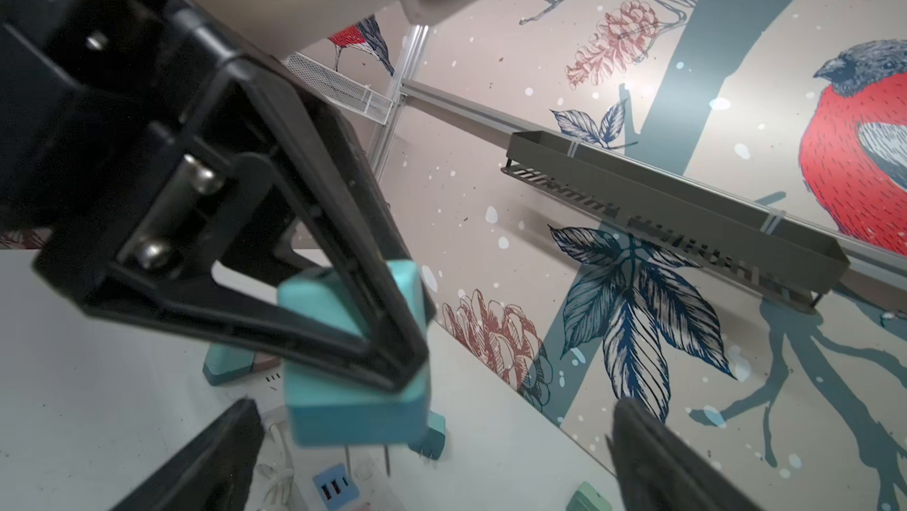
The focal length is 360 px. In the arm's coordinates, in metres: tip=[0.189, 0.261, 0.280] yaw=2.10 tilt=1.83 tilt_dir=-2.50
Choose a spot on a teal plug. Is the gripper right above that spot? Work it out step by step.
Teal plug: at (340, 411)
Spot straight below the gripper: (425, 429)
Gap right in the image: about -0.022 m
Gap up in the image: about 0.004 m
Image right, in the arm's axes = (cos(yaw), sin(yaw)) = (cos(2.10), sin(2.10)) = (-0.505, 0.863)
Image up, in the arm's axes = (-sin(yaw), cos(yaw)) = (-0.863, -0.505)
Move = gap right * image right + gap up * image up = -0.022 * (-0.505, 0.863) + 0.004 * (-0.863, -0.505) = (0.008, -0.021) m
Goal = tip + move = (0.189, 0.261) + (0.008, -0.021) = (0.197, 0.240) m
Distance to move = sqrt(0.008^2 + (-0.021)^2) = 0.022 m
Lined up (within 0.02 m)? 0.022 >= 0.02, so no
